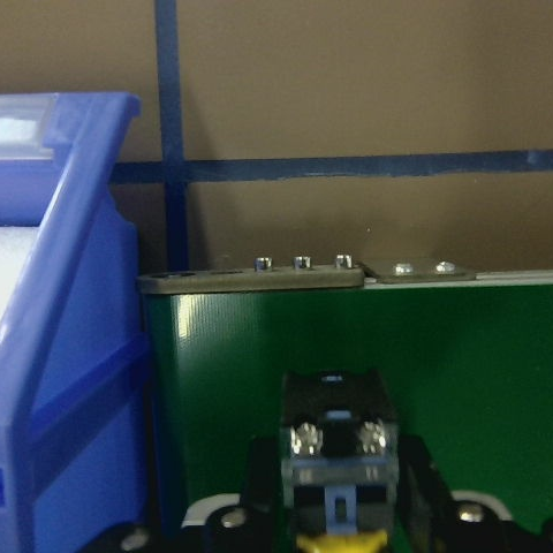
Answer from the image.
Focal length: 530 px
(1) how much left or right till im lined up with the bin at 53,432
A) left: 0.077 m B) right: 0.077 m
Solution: A
